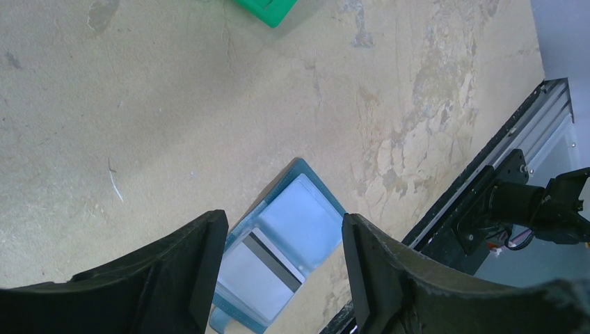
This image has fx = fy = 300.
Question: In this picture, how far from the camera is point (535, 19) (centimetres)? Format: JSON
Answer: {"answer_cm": 51.8}

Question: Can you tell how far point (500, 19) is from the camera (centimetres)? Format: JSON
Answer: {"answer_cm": 45.5}

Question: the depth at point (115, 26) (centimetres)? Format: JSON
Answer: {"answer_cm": 22.1}

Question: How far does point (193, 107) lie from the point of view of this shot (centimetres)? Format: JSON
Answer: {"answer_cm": 25.4}

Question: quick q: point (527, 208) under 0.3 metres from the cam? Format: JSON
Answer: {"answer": false}

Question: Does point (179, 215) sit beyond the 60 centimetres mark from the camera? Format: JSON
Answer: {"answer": false}

